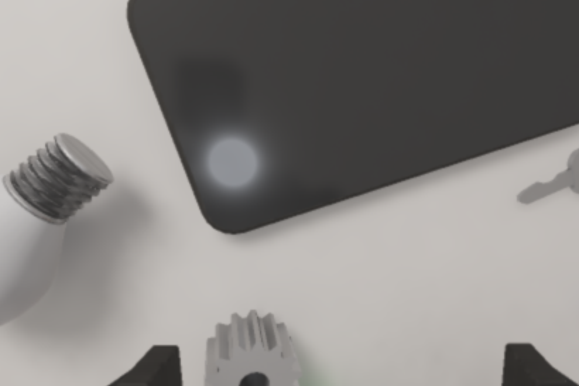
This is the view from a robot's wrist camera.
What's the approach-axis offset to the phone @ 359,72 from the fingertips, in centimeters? The phone @ 359,72: 3.4 cm.
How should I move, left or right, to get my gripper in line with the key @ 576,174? right
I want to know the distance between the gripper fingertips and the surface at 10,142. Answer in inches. About 4.5 in straight-line.
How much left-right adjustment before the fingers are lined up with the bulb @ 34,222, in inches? 2.9 in to the left, roughly.
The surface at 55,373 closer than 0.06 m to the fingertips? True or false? False.
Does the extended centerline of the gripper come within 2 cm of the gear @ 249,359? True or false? False.
